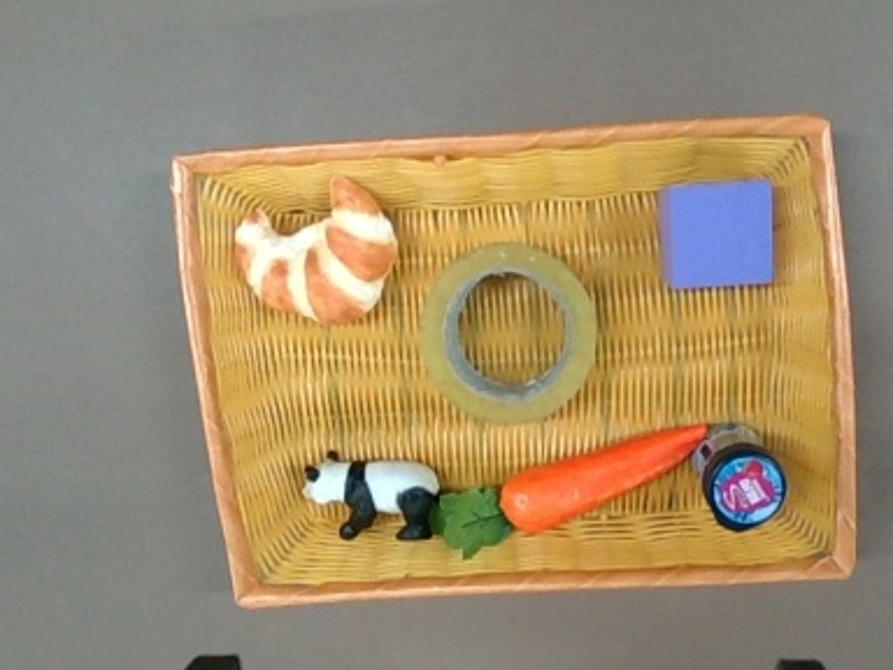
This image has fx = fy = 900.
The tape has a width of 10.9 cm.
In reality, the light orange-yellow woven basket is 28.1 cm wide.
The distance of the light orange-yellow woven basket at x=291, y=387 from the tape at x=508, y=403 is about 15.5 cm.
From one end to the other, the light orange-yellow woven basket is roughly 39.7 cm.
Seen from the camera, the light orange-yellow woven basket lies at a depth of 61.2 cm.
